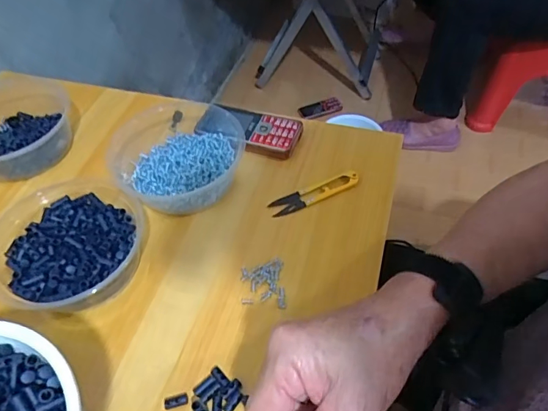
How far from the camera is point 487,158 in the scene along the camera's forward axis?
47.73 inches

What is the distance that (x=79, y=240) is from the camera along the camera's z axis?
17.38 inches

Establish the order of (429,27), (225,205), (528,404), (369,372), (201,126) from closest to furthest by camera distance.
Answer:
(369,372) → (528,404) → (225,205) → (201,126) → (429,27)

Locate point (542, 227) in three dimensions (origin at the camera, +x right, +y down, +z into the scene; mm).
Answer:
(201, 17, 315)

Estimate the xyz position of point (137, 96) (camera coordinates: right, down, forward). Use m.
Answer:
(-0.191, -0.153, 0.634)

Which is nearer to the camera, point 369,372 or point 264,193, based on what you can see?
point 369,372

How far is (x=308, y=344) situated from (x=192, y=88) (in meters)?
1.11

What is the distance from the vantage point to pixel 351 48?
1758mm

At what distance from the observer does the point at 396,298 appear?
28.1 cm

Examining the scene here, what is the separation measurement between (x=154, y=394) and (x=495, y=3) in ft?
3.20

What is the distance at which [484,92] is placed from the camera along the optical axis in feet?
3.86

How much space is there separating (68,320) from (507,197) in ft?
1.31

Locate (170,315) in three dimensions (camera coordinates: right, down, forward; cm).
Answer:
(-9.5, 10.2, 42.2)

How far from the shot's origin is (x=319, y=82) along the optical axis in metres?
1.47

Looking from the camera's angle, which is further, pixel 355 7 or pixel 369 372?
pixel 355 7

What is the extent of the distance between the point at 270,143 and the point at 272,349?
318 millimetres

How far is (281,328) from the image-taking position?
0.27 metres

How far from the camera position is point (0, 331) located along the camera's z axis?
305mm

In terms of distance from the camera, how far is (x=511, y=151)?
4.048 feet

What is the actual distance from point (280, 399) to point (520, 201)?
0.22 meters

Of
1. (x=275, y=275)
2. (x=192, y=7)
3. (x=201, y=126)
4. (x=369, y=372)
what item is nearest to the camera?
(x=369, y=372)

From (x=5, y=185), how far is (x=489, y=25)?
99.3cm

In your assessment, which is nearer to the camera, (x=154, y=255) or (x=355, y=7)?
(x=154, y=255)
